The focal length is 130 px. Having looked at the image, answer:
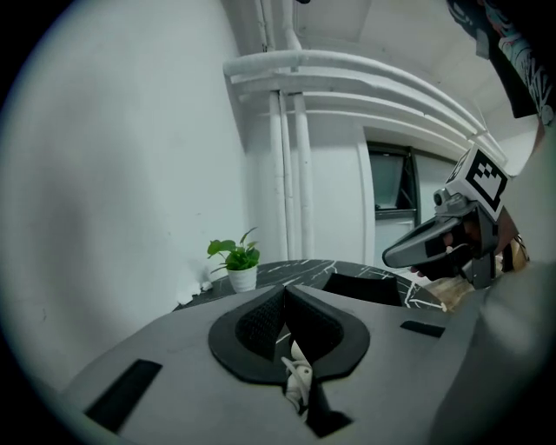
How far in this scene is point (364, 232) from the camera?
1.04 m

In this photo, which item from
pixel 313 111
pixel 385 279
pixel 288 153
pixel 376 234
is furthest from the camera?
pixel 376 234

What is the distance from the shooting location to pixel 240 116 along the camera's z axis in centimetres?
88.7

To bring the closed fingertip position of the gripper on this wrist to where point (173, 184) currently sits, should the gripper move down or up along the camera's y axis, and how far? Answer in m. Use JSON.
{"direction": "up", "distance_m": 0.174}

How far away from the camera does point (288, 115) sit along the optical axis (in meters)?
0.89

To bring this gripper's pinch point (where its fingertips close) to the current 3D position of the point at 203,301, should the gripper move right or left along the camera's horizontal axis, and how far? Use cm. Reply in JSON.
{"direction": "left", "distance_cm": 25.7}

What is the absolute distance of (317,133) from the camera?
98.3 cm

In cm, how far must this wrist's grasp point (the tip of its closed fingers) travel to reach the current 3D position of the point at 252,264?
32.7

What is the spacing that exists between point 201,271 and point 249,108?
4.436ft

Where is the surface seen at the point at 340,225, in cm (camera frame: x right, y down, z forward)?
(50.7, 2.6, 103.9)

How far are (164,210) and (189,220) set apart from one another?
0.376 feet

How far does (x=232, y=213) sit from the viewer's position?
78.9 centimetres

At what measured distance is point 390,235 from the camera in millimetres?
1310

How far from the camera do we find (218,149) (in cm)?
61.5

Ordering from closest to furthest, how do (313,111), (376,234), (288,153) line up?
(288,153)
(313,111)
(376,234)

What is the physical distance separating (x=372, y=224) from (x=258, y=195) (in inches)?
40.41

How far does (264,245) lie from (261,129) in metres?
1.03

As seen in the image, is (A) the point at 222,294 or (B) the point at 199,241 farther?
(B) the point at 199,241

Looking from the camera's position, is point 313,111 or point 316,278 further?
point 313,111

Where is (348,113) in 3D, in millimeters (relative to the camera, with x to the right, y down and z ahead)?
(653, -1040, 952)

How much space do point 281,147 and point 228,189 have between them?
18.47 inches

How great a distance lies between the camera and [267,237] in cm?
108.1

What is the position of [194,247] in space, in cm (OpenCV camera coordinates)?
(-32.1, 9.3, 43.6)

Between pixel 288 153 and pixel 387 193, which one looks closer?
pixel 288 153

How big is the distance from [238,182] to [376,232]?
1.52 meters

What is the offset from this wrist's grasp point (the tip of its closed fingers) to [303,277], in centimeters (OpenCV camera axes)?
(8.7, 17.0, 39.2)

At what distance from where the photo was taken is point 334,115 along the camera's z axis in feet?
3.15
